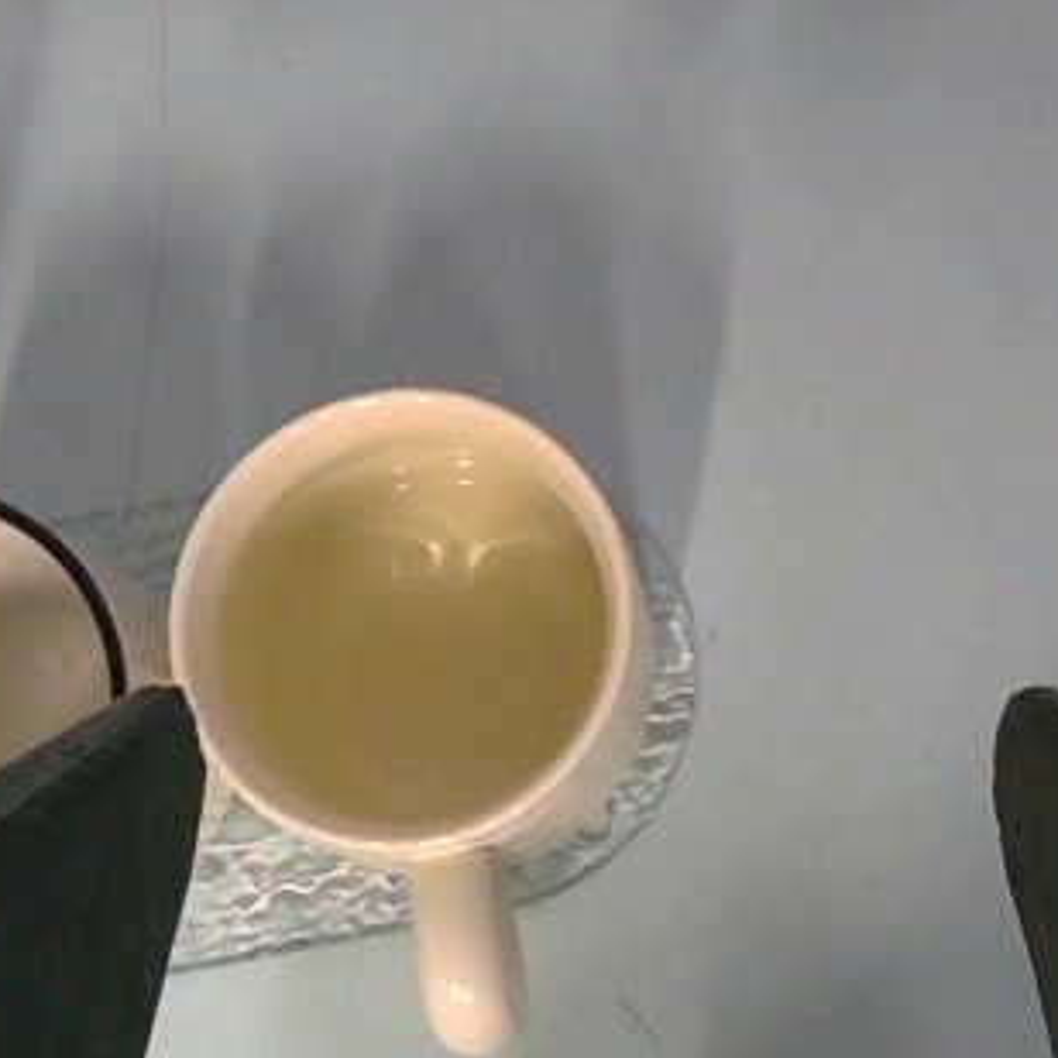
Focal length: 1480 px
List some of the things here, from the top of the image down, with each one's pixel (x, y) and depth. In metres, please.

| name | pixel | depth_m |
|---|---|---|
| cream mug | [413, 633] | 0.360 |
| gray coaster tray | [255, 891] | 0.357 |

